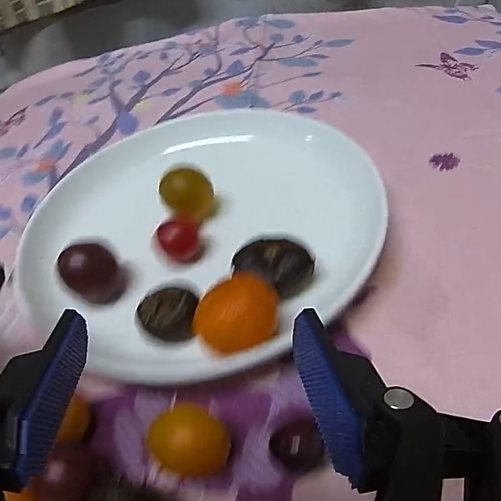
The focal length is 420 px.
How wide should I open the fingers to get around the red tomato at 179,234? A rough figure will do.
Around 3 centimeters
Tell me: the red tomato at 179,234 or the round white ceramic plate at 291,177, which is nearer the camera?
The red tomato
